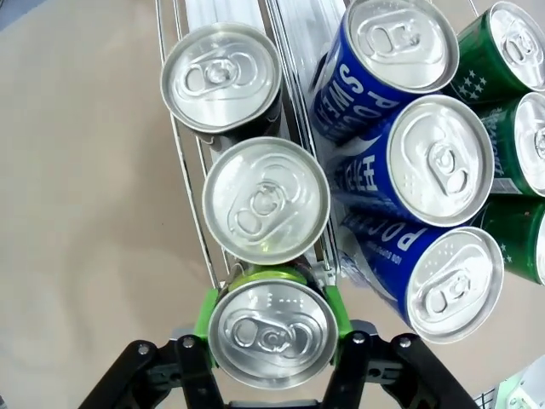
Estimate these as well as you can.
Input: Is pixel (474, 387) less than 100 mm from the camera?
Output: no
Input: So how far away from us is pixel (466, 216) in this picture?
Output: Around 106 mm.
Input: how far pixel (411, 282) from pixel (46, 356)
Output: It's about 390 mm.
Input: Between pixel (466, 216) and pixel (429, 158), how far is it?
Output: Roughly 29 mm in a straight line.
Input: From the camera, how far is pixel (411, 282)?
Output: Estimated at 106 mm.
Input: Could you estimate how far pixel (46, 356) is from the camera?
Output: Its depth is about 263 mm.
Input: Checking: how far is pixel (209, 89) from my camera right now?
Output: Pixel (209, 89) sits about 121 mm away.
